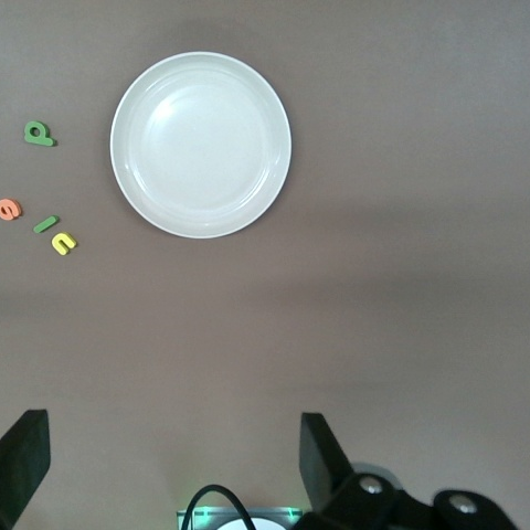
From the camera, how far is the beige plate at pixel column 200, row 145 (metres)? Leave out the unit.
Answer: 0.484
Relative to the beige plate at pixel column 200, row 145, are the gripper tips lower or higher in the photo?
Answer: lower
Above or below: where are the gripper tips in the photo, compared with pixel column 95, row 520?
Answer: above
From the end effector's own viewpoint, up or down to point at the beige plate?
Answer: up
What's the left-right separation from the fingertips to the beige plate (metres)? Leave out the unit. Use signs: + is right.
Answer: 0.006
